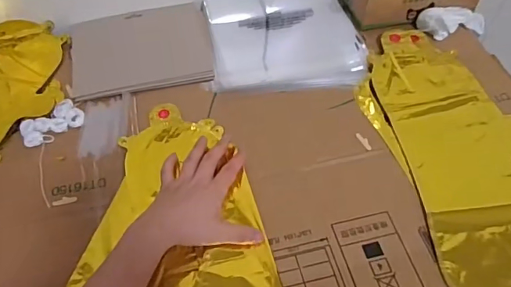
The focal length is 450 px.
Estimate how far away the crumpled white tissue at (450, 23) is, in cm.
64.0
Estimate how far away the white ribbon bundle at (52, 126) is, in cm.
58.2
